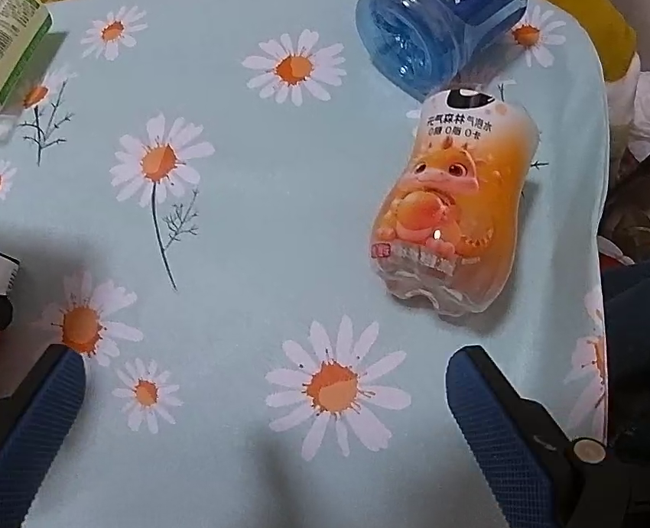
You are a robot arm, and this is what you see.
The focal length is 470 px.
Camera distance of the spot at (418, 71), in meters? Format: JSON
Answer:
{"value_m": 0.231}
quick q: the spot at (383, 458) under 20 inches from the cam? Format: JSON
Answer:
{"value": true}
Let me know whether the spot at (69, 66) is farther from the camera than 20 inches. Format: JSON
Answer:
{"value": false}
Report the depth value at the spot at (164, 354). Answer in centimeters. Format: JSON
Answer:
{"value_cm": 21.8}
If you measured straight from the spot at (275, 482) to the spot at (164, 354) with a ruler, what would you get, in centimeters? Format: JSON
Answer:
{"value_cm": 8.2}
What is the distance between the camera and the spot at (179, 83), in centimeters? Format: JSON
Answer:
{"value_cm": 26.6}
